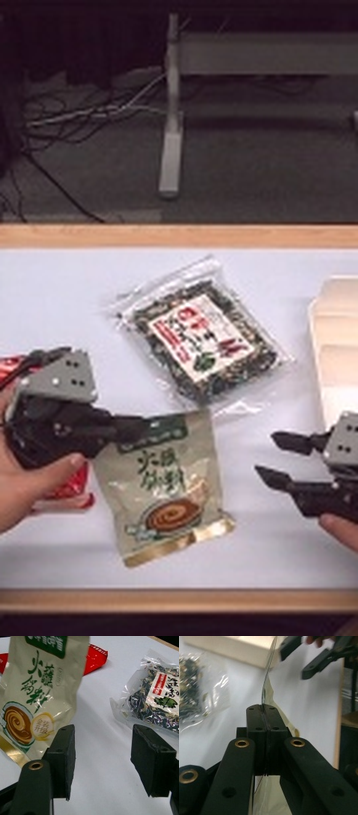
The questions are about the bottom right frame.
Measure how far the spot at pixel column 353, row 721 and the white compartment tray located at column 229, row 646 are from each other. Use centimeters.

I get 29.5 cm.

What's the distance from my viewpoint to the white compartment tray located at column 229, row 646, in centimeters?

It's roughly 30.3 cm from the lens.

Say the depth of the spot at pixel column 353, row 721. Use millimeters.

Its depth is about 361 mm.

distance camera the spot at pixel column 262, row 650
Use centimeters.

I'd estimate 29.3 cm.

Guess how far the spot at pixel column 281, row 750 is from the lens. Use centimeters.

It's about 8.6 cm away.

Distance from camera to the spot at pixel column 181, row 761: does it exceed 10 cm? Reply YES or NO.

YES

